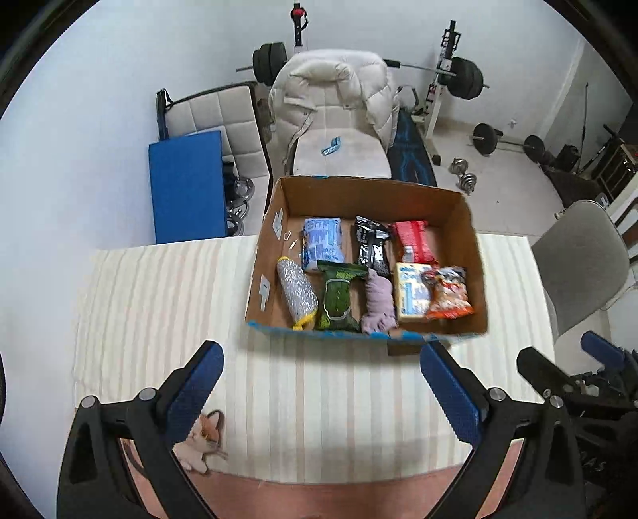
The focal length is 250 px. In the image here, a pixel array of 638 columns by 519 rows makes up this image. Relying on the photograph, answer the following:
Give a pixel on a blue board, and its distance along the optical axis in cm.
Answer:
(187,184), 75.4 cm

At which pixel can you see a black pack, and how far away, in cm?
[373, 244], 42.9 cm

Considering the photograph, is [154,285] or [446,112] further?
[446,112]

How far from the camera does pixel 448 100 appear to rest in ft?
4.954

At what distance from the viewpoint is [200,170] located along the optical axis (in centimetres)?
75.6

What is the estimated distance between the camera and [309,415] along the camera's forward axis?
1.120 feet

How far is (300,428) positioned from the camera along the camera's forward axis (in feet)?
1.089

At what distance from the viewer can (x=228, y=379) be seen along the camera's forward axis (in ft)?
1.205

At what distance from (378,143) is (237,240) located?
34.81 inches

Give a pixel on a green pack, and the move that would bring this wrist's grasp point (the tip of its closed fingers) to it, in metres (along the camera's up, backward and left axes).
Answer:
[339,298], offset (-0.009, -0.233, -0.028)

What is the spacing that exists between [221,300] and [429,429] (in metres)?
0.438

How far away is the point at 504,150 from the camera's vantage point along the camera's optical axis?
5.491 feet

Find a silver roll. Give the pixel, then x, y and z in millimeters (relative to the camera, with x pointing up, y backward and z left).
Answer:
(296,294), at (-40, -377, 37)

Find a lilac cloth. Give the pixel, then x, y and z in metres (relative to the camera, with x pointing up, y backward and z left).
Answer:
[379, 302], at (-0.052, -0.368, -0.090)

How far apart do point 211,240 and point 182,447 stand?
0.428 meters

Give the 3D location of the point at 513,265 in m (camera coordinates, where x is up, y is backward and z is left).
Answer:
(0.007, -0.436, -0.444)

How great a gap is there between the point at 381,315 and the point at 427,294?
7.9 centimetres

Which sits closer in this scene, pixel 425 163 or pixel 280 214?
pixel 280 214

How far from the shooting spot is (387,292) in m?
0.373

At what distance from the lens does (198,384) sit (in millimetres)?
82

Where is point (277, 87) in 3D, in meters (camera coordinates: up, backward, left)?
(0.827, -0.890, 0.199)

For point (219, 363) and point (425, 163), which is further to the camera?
point (425, 163)

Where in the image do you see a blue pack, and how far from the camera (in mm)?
(323,244), 414 mm
